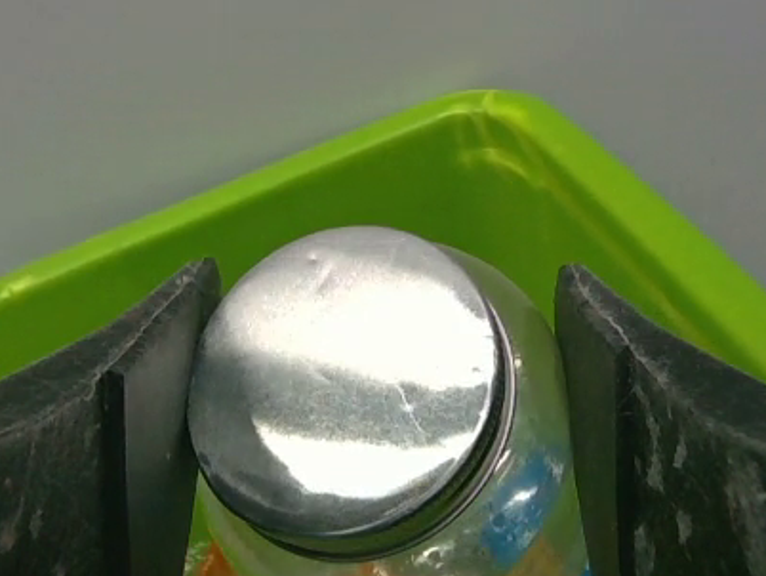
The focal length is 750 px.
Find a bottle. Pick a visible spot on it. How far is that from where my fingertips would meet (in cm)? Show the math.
Where the fingertips would meet: at (397, 284), depth ≈ 14.9 cm
Bottle: at (380, 424), depth ≈ 10.5 cm
Ahead = object depth - fingertip depth = 10.5 - 14.9 = -4.4 cm
Right of the fingertips ≈ -0.1 cm
Down from the fingertips ≈ 1.4 cm
Total distance = √(ahead² + right² + down²) = √((-4.4)² + (-0.1)² + 1.4²) = 4.6 cm
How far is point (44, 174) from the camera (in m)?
0.32
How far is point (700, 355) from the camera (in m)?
0.10
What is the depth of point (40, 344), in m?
0.31
